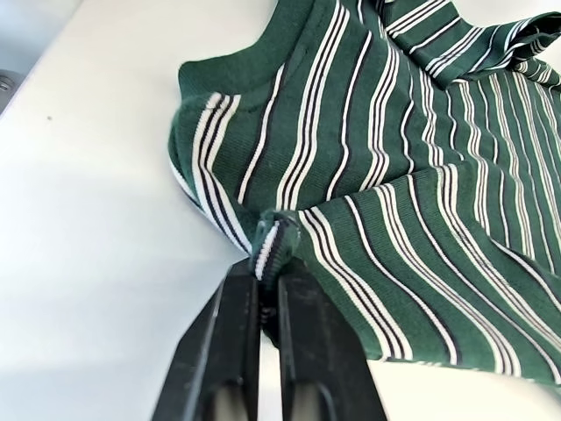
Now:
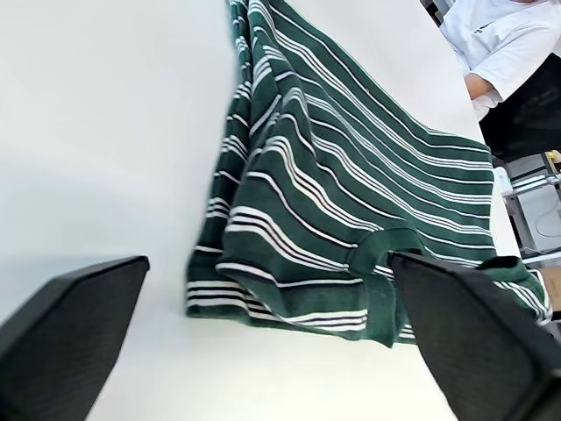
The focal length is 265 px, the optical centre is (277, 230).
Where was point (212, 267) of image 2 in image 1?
moved
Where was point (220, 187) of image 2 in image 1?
moved
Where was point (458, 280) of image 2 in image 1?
on the gripper
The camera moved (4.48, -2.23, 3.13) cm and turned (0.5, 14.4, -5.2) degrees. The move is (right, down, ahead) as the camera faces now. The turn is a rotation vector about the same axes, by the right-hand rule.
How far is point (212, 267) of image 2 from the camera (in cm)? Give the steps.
Same point in image 1: it moved, so can't triangulate
Estimated depth ≈ 12.2 cm
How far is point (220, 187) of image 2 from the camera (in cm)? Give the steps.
Same point in image 1: it moved, so can't triangulate
Estimated depth ≈ 13.8 cm
